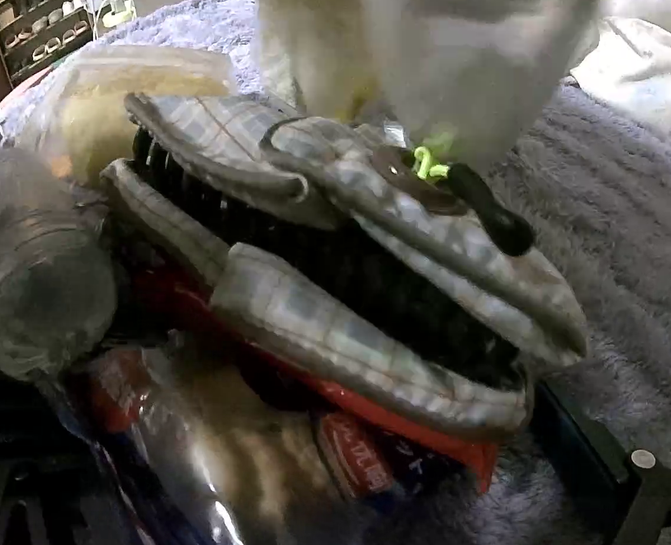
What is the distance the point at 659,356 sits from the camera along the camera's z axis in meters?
0.063

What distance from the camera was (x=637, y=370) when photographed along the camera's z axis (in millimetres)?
64

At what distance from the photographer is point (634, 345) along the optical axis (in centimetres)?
6.7

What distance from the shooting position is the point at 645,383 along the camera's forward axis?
0.061 metres
